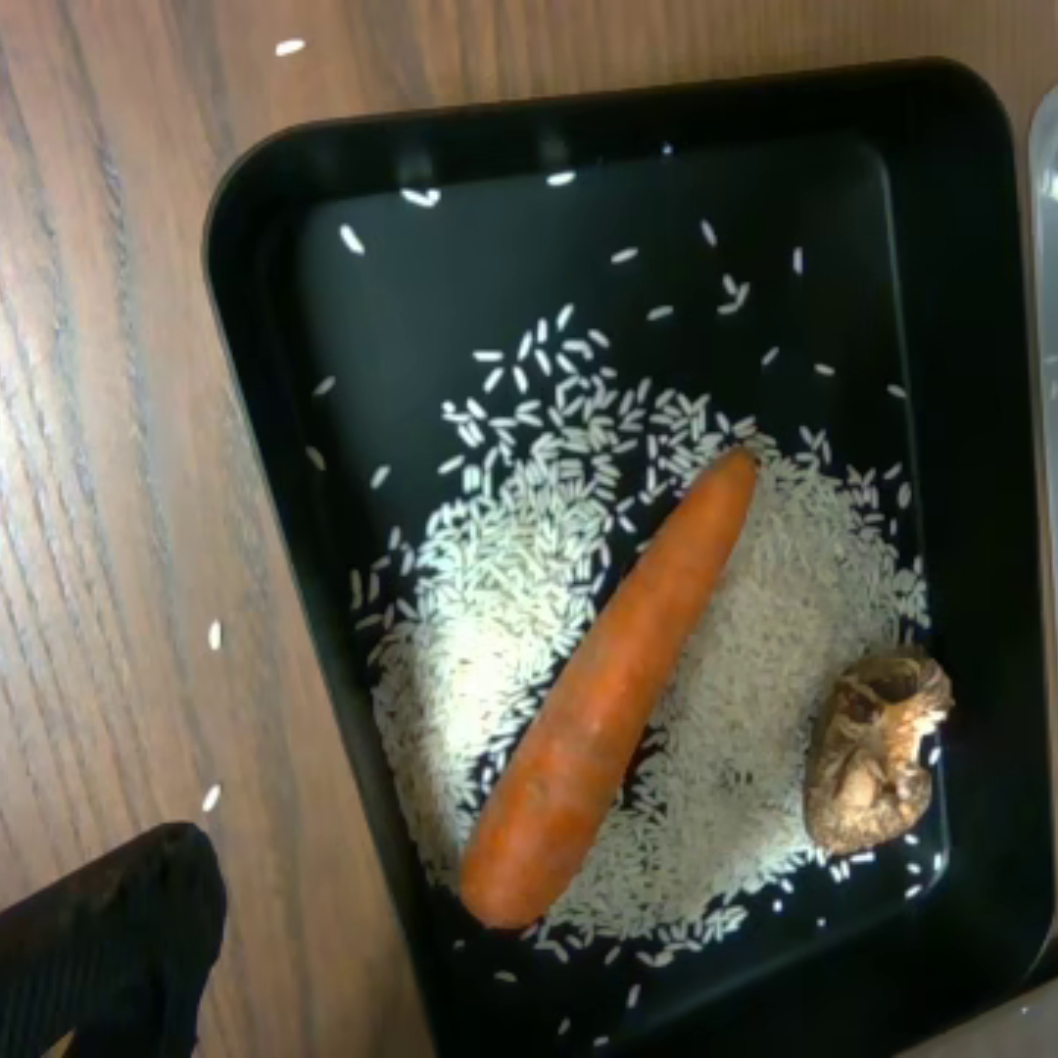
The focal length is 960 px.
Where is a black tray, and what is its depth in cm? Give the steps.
Position in the image: (847, 163)
Edges: (310, 617), (1038, 543)
Span in the image = √((1038 - 310)² + (617 - 543)²) = 732 px
Real span ≈ 19.1 cm
Depth = focal length · real span / span in the image = 960 · 19.1 / 732 = 25.0 cm
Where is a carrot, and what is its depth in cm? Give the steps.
Position in the image: (539, 821)
Edges: (488, 925), (722, 457)
Span in the image = √((722 - 488)² + (925 - 457)²) = 523 px
Real span ≈ 13.0 cm
Depth = focal length · real span / span in the image = 960 · 13.0 / 523 = 23.9 cm
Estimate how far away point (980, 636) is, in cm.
28.8
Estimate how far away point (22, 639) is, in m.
0.203
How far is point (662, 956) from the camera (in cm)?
28.5
